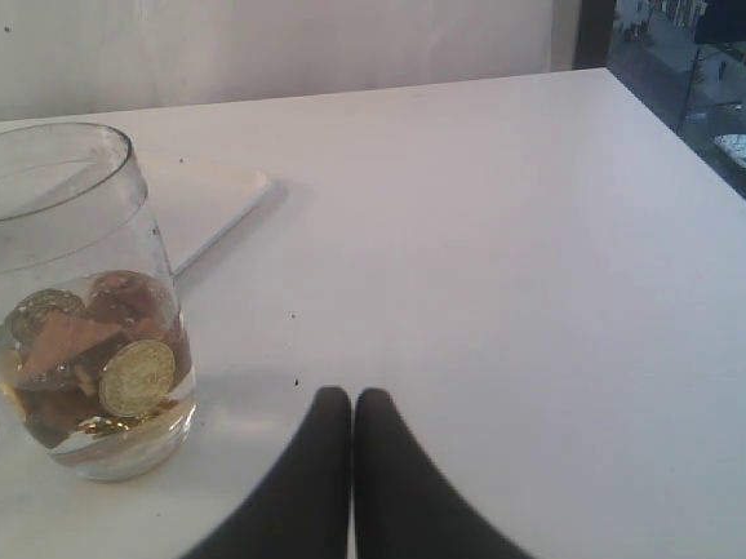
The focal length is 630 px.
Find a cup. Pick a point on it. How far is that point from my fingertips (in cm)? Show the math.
Where the fingertips would meet: at (351, 462), depth ≈ 12.0 cm
Cup: at (50, 265), depth ≈ 22.2 cm
Ahead = object depth − fingertip depth = 22.2 − 12.0 = 10.2 cm
Right of the fingertips ≈ -10.3 cm
Down from the fingertips ≈ -4.0 cm
Straight-line distance = √(ahead² + right² + down²) = √(10.2² + (-10.3)² + (-4.0)²) = 15.0 cm
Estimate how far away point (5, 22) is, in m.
0.673
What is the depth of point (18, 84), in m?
0.715
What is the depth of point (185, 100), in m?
0.733
